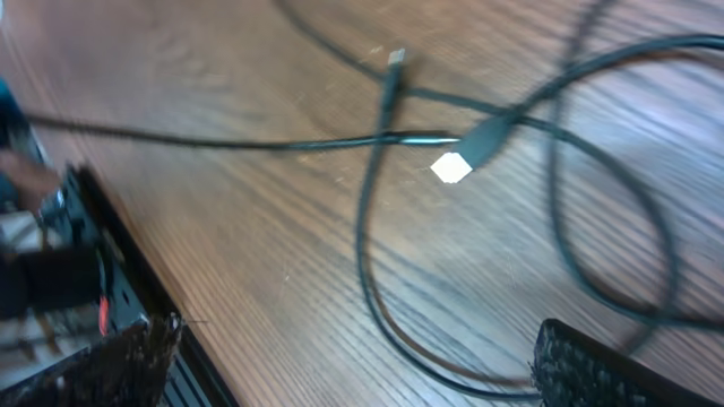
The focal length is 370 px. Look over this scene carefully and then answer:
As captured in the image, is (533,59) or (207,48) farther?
(207,48)

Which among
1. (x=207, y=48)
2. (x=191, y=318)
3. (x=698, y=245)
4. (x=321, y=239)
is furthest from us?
(x=191, y=318)

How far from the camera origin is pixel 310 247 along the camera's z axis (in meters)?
0.247

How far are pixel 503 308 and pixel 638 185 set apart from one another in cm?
7.9

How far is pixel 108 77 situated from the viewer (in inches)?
15.88

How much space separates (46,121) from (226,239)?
0.418 metres

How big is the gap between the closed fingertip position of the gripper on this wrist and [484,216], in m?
0.112

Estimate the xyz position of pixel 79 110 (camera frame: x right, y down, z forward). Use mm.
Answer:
(-344, -112, 448)

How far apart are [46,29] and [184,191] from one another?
39.4cm

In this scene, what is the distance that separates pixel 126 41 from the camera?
37.8 centimetres

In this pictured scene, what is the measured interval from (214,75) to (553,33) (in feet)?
0.811

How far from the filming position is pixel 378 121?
0.705 ft

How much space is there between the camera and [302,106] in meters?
0.246

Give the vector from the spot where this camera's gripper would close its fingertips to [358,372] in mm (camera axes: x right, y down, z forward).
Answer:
(0, 72, 135)

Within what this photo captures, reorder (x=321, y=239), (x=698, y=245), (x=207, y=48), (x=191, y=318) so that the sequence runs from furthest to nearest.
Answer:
(x=191, y=318)
(x=207, y=48)
(x=321, y=239)
(x=698, y=245)

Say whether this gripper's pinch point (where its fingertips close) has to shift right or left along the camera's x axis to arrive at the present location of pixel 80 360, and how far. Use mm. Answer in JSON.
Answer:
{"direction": "left", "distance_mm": 51}

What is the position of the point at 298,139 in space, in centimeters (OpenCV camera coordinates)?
(-4.1, -4.2, 25.0)

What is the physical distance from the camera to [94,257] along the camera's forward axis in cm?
33.9

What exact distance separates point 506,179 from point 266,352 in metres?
0.212

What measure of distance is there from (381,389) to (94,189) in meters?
0.397

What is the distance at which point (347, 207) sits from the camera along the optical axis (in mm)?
229

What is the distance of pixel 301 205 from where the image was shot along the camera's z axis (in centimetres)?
25.0

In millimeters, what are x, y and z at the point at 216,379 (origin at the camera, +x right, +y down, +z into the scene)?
(-120, 151, 309)

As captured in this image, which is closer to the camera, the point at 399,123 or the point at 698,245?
the point at 698,245

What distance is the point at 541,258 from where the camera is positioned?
6.67 inches

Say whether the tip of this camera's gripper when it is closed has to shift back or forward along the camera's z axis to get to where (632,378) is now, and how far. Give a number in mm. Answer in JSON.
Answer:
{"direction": "back", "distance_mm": 31}

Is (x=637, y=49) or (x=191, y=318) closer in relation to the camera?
(x=637, y=49)
